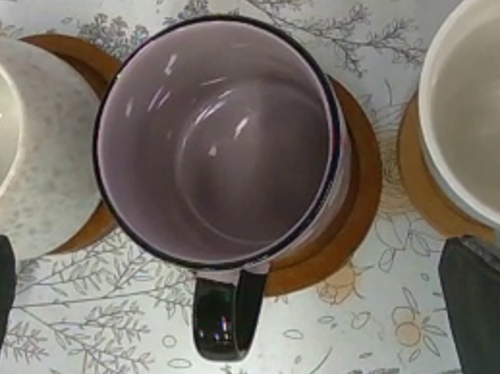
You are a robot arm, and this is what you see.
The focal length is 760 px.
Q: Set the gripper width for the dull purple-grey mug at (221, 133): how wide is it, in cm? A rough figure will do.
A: 8 cm
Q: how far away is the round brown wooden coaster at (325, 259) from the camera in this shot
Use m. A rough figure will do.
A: 0.33 m
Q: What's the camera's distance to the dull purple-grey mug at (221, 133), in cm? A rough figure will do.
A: 35 cm
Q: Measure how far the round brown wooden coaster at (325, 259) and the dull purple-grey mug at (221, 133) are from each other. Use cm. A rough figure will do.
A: 7 cm
